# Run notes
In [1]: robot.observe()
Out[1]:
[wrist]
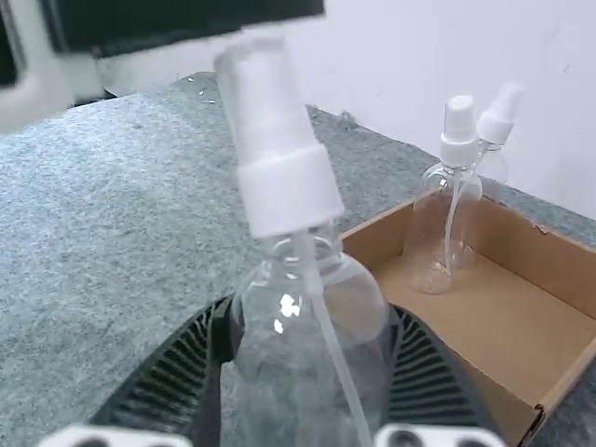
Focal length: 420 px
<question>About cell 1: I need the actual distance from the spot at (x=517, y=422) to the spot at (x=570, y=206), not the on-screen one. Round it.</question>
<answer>34cm</answer>
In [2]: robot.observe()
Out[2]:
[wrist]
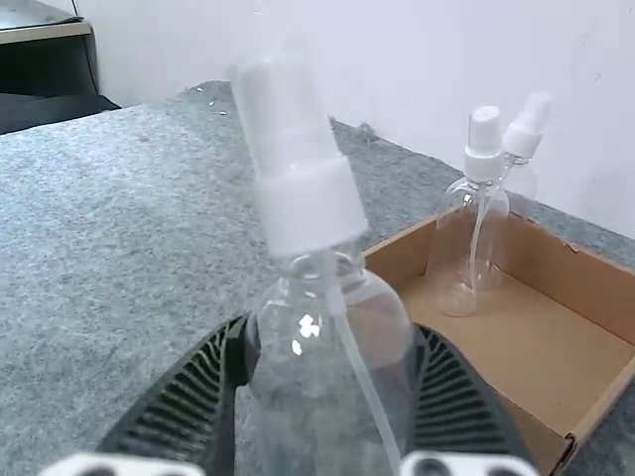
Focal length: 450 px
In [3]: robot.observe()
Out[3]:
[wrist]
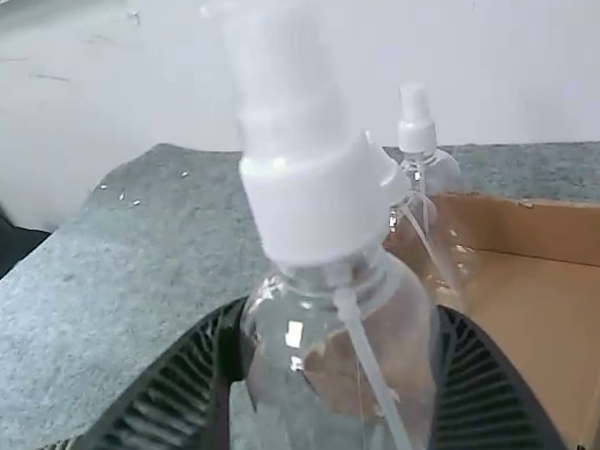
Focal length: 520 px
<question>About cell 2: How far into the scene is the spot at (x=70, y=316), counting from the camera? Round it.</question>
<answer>29cm</answer>
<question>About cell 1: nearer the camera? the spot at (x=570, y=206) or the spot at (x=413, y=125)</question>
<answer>The spot at (x=570, y=206)</answer>
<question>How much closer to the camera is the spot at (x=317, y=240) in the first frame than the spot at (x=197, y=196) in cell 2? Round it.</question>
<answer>29cm</answer>
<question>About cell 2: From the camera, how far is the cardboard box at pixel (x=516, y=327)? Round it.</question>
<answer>31cm</answer>
